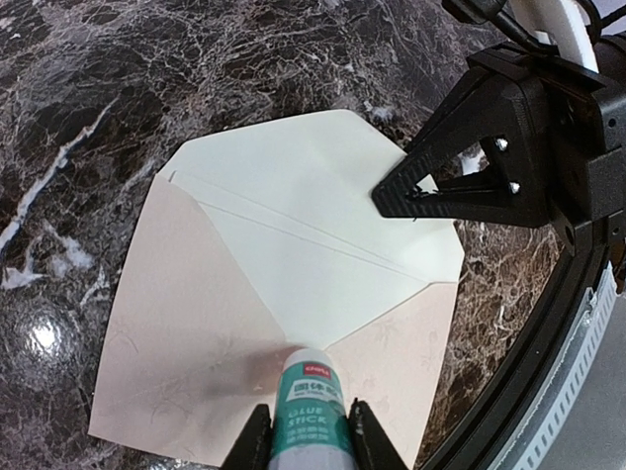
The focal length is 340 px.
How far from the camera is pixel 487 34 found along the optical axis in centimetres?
23.6

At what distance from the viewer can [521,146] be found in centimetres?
10.8

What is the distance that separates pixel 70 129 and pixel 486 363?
0.251 m

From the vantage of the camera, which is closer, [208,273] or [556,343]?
[208,273]

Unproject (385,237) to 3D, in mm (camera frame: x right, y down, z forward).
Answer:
(35, 1, 161)

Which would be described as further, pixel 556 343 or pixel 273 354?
pixel 556 343

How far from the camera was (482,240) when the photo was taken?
188 mm

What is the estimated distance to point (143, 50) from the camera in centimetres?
13.0

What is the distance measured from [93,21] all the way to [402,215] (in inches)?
7.16

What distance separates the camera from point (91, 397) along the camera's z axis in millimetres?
104

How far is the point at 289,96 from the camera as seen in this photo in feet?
0.504

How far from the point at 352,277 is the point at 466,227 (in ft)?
0.270

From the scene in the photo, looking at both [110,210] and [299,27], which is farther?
[299,27]

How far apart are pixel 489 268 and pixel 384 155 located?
0.096m

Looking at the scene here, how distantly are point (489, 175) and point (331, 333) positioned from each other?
106 millimetres

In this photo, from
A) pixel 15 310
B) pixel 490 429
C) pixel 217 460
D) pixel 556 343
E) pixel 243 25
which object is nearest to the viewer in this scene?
pixel 15 310

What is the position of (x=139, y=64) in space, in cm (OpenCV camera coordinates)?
(-7.9, -7.8, 12.8)

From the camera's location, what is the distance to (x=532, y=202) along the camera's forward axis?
0.400 feet

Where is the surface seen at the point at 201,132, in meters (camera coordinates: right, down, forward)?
(-0.048, -0.044, 0.136)

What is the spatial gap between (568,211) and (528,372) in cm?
15.0

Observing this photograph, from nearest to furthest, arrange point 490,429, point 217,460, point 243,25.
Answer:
point 217,460
point 243,25
point 490,429

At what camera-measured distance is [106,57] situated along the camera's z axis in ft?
0.401

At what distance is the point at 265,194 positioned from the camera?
0.466 feet
